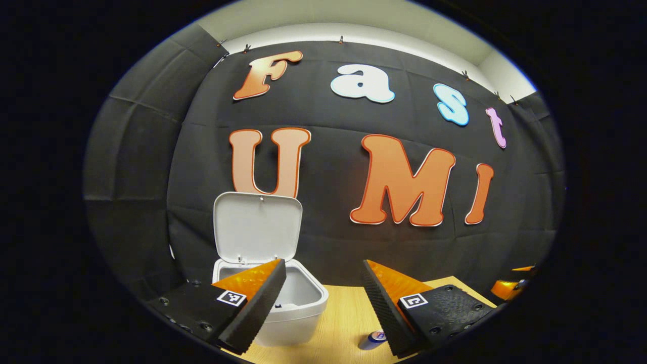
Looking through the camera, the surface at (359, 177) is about 19.2 in away.
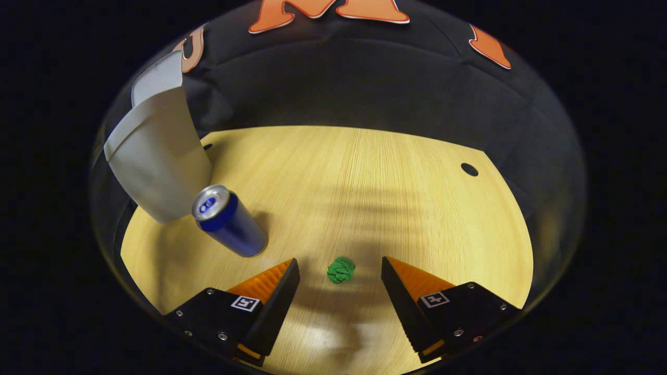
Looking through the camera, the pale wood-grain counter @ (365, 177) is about 12.1 in away.
